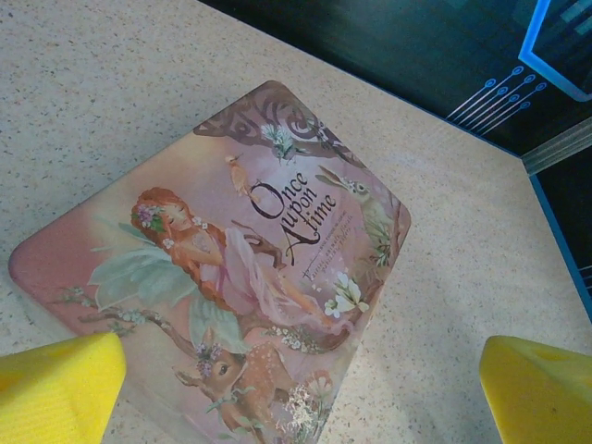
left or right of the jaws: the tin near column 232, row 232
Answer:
Left.
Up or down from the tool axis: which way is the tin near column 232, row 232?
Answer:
Down.
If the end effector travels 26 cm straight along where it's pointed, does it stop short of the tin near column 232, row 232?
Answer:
No.
